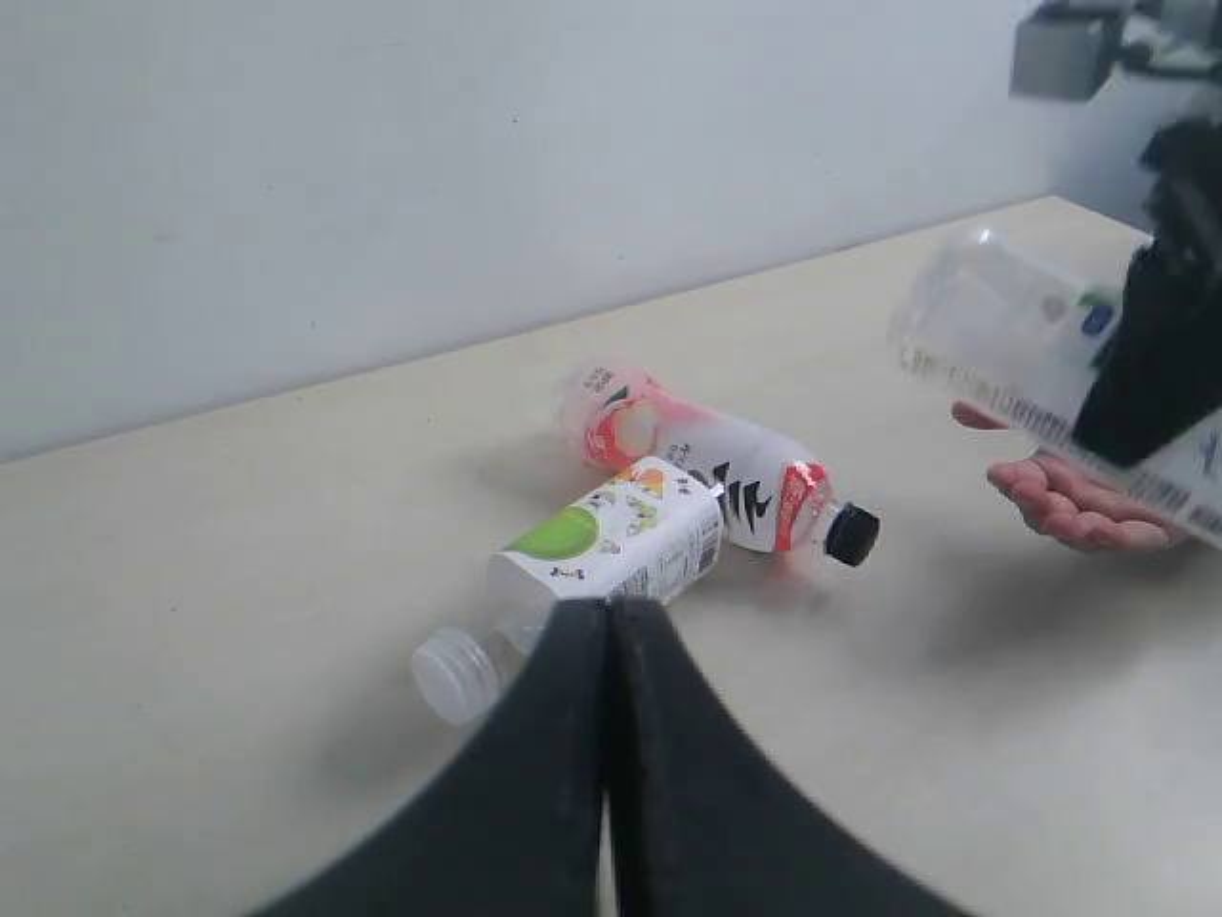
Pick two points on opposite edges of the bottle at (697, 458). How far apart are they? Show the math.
Physical span ≈ 19.9 cm
Edges: (564, 392), (872, 545)
Apparent span = √((872 − 564)² + (545 − 392)²) = 344 px
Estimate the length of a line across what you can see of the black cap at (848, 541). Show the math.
Physical span ≈ 2.9 cm
Edges: (839, 560), (864, 511)
Apparent span = √((864 − 839)² + (560 − 511)²) = 55 px
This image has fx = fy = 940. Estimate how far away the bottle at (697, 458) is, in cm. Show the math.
Depth = focal length × physical span ÷ apparent span = 940 × 19.9 ÷ 344 = 54.4 cm
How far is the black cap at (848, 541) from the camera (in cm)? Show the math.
Depth = focal length × physical span ÷ apparent span = 940 × 2.9 ÷ 55 = 49.6 cm
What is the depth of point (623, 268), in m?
0.754
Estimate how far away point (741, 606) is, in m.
0.503
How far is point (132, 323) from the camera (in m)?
0.582
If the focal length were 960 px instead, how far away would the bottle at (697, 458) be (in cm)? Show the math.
Depth = focal length × physical span ÷ apparent span = 960 × 19.9 ÷ 344 = 55.5 cm
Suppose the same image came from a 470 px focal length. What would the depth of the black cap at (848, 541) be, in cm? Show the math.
Depth = focal length × physical span ÷ apparent span = 470 × 2.9 ÷ 55 = 24.8 cm
